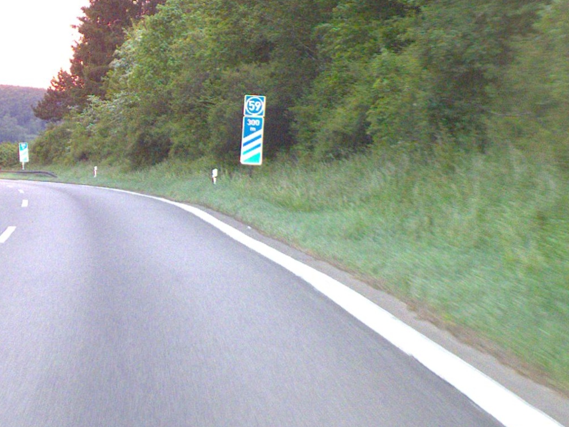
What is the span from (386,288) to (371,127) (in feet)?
108

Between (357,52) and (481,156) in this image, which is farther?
(357,52)

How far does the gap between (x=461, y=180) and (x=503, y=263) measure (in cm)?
1246

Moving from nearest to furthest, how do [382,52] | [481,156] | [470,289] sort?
[470,289] → [481,156] → [382,52]

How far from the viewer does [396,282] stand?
807 inches

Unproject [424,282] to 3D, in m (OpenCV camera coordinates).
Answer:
(1.41, 0.69, 19.72)

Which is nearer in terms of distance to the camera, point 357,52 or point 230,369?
point 230,369

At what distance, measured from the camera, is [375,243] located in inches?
957

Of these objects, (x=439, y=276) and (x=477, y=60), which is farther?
(x=477, y=60)

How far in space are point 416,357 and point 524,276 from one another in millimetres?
3789

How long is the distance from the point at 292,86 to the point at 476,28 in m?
31.7

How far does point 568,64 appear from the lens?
106 feet

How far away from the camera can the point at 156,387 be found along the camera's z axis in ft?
40.4

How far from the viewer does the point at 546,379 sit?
1292 cm

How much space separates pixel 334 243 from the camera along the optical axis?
2660cm

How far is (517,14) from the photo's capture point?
3680 cm

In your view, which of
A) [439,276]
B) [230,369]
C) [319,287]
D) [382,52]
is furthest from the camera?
[382,52]

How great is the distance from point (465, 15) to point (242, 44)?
40.2 metres

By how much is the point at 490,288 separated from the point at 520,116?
16161 millimetres

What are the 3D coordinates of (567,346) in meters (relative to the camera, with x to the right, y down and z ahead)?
(1.86, 0.86, 12.92)

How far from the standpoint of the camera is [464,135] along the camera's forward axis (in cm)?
3486

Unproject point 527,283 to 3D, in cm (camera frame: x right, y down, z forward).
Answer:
(210, 60, 1708)

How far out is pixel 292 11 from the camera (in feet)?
221
